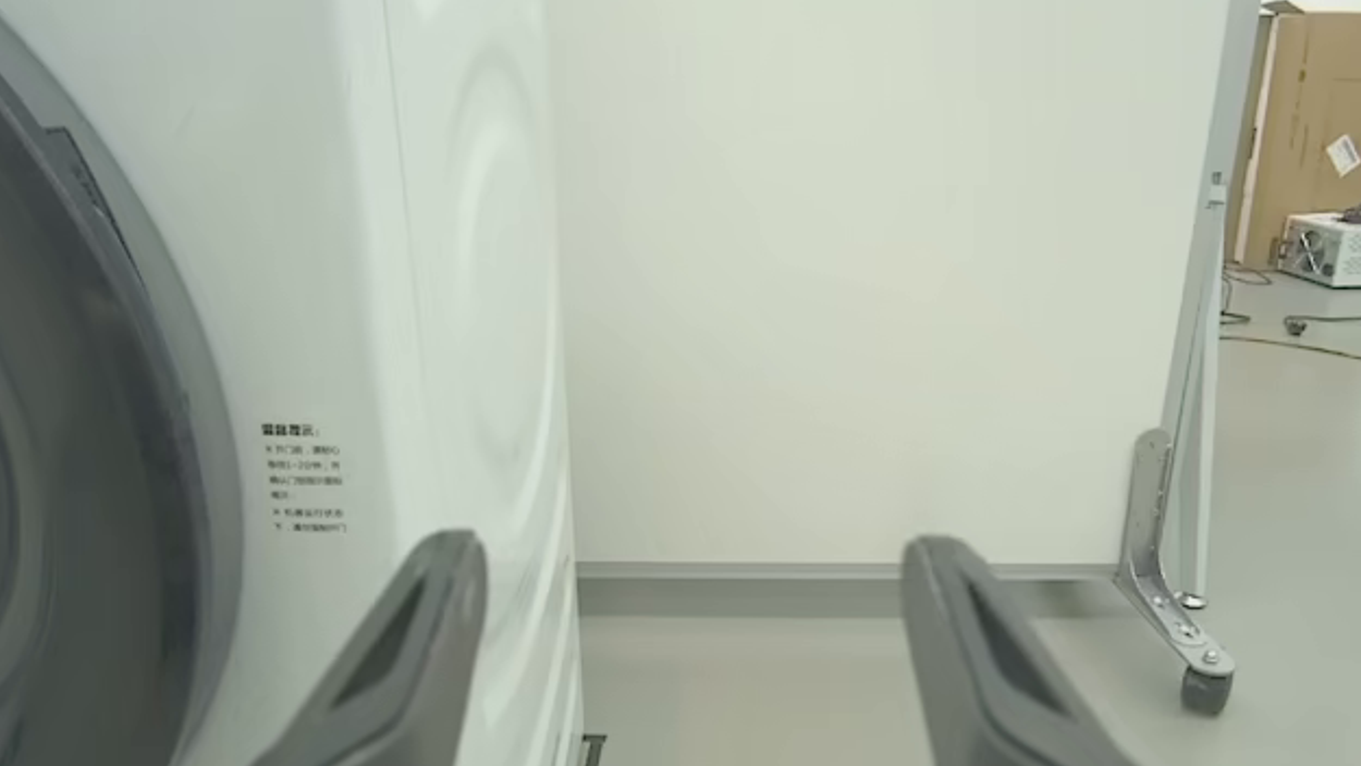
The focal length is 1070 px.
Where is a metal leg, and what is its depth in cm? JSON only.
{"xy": [1142, 579], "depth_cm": 108.4}
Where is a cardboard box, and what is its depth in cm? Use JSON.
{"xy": [1335, 94], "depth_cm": 257.9}
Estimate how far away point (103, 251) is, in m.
0.333
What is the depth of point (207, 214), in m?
0.359
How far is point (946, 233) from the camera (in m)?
0.965
